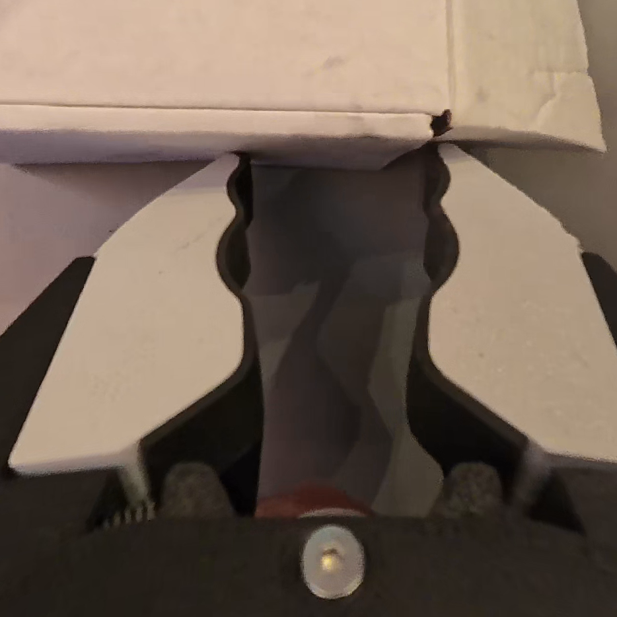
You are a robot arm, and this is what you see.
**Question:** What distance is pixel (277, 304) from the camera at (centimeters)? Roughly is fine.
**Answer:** 16 cm or so.

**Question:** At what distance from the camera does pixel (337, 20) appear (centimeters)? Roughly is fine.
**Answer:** Somewhere near 9 cm.

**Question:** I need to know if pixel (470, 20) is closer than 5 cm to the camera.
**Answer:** No.

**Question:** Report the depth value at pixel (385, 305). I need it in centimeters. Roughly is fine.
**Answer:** The depth is 16 cm.

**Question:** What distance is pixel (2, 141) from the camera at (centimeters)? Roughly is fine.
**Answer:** 10 cm.

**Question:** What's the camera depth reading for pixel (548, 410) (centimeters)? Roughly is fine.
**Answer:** 7 cm.

